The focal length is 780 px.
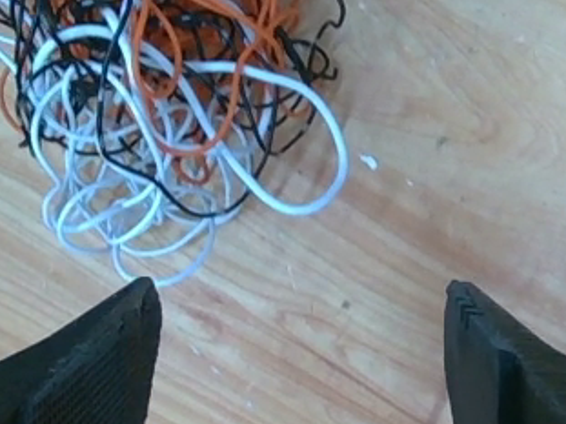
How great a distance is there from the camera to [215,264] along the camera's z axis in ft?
0.934

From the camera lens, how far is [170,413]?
0.959ft

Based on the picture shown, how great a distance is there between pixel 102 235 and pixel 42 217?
26mm

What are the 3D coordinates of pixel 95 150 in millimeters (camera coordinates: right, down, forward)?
(-61, -21, 263)

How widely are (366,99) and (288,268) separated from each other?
6.5cm

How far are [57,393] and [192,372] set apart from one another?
199 millimetres

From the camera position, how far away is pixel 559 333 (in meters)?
0.260

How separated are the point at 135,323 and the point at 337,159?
0.155 m

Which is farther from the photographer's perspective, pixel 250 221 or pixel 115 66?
pixel 250 221

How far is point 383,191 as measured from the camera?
10.61 inches

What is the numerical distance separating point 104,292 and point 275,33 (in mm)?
116

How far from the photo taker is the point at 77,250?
0.296m

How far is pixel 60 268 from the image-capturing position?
297mm

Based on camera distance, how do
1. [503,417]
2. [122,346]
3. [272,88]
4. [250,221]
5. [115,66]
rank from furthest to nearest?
[250,221], [272,88], [115,66], [122,346], [503,417]

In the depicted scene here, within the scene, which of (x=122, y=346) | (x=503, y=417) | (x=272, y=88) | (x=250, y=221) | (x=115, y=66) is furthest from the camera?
(x=250, y=221)

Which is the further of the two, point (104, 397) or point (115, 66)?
point (115, 66)

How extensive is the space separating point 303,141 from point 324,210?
2.5 centimetres

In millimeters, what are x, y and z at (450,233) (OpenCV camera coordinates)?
(58, 7, 266)

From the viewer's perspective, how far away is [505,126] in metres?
0.259

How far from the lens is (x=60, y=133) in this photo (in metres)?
0.254

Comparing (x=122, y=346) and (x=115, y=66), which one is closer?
(x=122, y=346)

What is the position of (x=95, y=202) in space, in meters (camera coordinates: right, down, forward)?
(-0.068, -0.003, 0.292)

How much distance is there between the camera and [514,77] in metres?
0.257
